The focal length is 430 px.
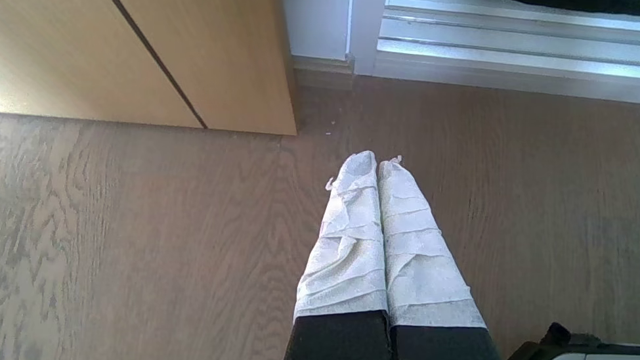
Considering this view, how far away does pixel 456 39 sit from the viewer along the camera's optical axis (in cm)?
73.8

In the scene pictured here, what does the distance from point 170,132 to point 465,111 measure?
53.0cm

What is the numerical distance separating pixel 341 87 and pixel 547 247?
0.450 m

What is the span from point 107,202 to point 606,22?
0.919 meters

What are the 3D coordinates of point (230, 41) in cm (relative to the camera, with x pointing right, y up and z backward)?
(-10.0, 15.5, -48.4)

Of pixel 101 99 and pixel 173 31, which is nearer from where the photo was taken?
pixel 173 31

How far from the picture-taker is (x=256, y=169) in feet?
2.453

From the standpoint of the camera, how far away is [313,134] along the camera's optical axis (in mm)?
766

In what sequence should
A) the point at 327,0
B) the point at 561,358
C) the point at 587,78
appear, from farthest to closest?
the point at 587,78 → the point at 327,0 → the point at 561,358

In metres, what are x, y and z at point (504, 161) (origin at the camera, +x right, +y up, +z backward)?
(0.327, 0.032, -0.750)

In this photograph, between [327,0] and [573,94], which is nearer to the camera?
[327,0]

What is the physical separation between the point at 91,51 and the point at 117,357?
45.4 centimetres

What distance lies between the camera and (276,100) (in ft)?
2.030

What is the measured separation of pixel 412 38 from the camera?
740 mm

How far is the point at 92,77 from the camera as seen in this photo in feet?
1.964

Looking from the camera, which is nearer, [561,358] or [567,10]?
[561,358]

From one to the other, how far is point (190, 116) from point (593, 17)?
0.715m

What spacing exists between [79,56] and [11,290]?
1.352ft

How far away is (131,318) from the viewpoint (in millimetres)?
681

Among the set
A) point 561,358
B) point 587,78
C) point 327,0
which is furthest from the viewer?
point 587,78

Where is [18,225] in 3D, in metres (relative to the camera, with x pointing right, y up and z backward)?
(-0.501, -0.075, -0.722)

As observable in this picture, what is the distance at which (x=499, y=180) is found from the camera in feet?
2.428

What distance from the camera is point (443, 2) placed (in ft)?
2.476
